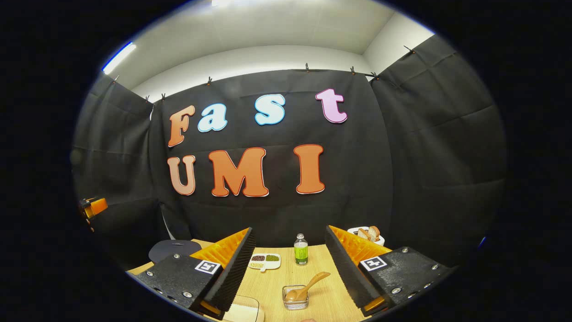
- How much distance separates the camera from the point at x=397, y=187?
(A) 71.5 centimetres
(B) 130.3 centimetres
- A
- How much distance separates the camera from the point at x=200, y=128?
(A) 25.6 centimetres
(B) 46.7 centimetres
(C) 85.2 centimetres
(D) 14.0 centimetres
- C
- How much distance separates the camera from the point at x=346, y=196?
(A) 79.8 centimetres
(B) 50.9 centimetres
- A
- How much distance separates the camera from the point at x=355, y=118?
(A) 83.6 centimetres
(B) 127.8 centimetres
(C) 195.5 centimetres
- A
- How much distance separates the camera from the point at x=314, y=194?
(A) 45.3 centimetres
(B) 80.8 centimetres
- B
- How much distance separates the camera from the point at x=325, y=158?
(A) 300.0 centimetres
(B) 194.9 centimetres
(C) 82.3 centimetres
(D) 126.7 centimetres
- C
